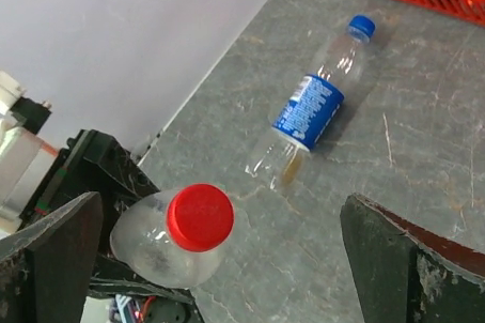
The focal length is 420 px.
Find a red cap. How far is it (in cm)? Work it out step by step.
Pixel: (201, 210)
Opposite edges: (200, 184), (200, 251)
Size in the image = 251 - 184 = 67 px
Real size ~ 3.2 cm
Distance = focal length * real size / size in the image = 420 * 3.2 / 67 = 20.1 cm
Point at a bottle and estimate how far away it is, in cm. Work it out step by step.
Pixel: (277, 158)
Opposite edges: (263, 179), (370, 21)
Size in the image = sqrt((370 - 263)**2 + (179 - 21)**2) = 191 px
Real size ~ 23.4 cm
Distance = focal length * real size / size in the image = 420 * 23.4 / 191 = 51.5 cm
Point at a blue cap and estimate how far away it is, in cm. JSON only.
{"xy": [360, 22], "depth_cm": 49.5}
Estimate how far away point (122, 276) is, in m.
0.273
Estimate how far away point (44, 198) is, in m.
0.248
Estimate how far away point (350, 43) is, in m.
0.494
